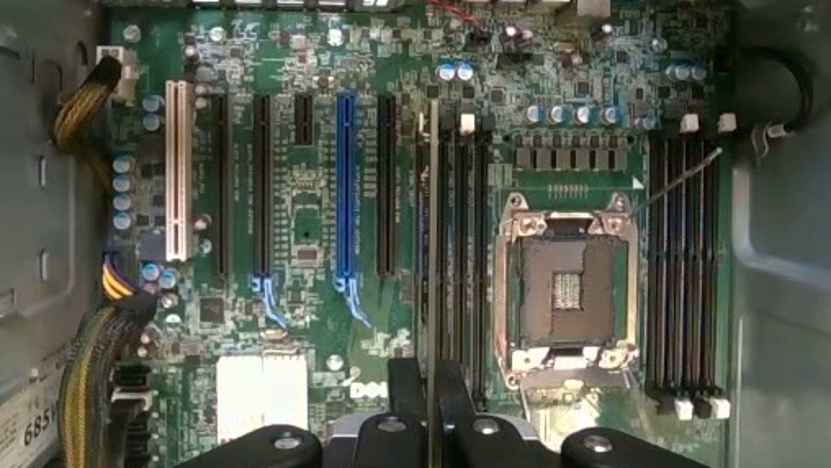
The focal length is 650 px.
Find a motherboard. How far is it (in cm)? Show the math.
Pixel: (352, 192)
Edge pixels: (111, 222), (726, 218)
Size in the image = sqrt((726 - 111)**2 + (222 - 218)**2) = 615 px
Real size ~ 31.9 cm
Depth = focal length * real size / size in the image = 650 * 31.9 / 615 = 33.7 cm
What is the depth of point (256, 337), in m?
0.327
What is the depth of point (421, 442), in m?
0.104
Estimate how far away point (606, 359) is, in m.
0.337
